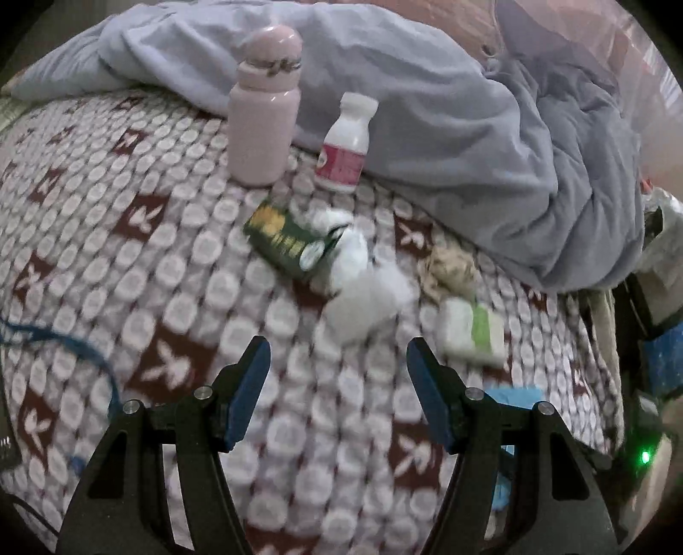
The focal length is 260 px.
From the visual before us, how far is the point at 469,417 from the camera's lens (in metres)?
0.065

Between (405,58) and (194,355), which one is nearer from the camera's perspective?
(194,355)

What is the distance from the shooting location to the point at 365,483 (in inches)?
5.42

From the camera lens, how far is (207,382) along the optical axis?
0.147m

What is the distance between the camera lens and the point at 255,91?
17.1 centimetres

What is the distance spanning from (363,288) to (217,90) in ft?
1.167

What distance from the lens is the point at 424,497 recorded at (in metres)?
0.139

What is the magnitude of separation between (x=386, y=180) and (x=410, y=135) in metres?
0.073

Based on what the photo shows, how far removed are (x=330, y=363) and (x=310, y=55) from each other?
33.4 centimetres

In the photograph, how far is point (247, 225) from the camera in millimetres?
205

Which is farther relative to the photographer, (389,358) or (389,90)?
(389,90)

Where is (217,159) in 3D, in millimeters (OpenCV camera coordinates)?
(-140, -140, 262)

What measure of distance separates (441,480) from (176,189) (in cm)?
35.7

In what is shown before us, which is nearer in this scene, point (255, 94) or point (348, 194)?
point (255, 94)

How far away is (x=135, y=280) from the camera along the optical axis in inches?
6.37

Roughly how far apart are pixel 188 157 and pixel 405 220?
10.64 inches

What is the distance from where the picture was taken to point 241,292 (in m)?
0.188

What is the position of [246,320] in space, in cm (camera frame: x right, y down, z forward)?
(-6.5, 2.9, 17.9)

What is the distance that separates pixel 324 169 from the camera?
260mm

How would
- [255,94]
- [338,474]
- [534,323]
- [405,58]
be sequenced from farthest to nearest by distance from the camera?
[534,323]
[405,58]
[255,94]
[338,474]

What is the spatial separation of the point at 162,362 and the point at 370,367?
0.151 metres

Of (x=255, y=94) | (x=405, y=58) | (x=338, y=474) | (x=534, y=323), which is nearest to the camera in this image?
(x=338, y=474)

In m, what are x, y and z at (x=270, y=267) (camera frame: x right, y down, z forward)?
(-0.055, -0.010, 0.210)
